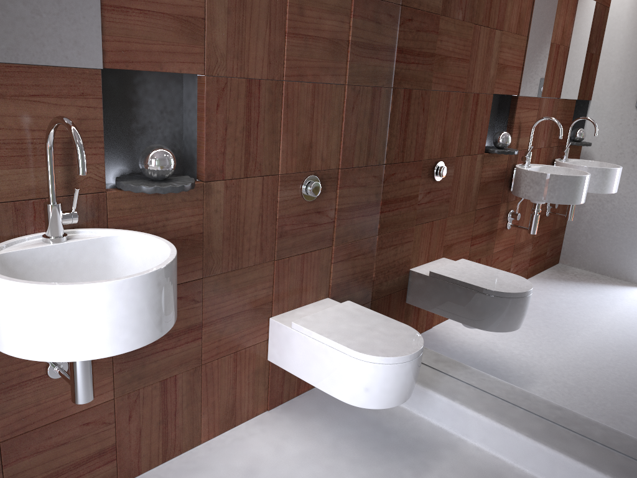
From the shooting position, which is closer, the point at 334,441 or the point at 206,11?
the point at 206,11

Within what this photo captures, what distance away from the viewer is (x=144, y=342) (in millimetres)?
1196

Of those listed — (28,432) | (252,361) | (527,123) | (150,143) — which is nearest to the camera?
(28,432)

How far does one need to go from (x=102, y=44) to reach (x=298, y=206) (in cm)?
89

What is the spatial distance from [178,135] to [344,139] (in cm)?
67

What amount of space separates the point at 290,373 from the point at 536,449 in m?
0.90

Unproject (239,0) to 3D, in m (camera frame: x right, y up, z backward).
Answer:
(-0.24, 0.71, -1.65)

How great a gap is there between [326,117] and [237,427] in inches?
47.7

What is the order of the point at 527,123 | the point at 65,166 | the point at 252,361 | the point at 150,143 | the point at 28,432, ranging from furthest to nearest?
the point at 252,361 > the point at 527,123 > the point at 150,143 > the point at 28,432 > the point at 65,166

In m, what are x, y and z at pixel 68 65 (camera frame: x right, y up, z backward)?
(-0.60, 0.42, -1.34)

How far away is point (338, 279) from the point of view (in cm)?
232

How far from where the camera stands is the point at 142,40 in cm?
146

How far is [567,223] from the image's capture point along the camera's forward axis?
1884 millimetres

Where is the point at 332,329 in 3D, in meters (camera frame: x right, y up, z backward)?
(0.05, -0.32, -1.96)

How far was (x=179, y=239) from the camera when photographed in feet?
5.57

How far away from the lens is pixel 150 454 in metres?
1.82

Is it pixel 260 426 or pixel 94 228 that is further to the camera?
pixel 260 426

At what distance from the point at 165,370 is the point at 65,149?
0.78 meters

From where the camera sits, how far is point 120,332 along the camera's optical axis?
1.15 meters

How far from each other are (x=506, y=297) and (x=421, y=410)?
58 cm

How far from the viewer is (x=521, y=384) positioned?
210 centimetres

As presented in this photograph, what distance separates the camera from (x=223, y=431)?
2.04 meters
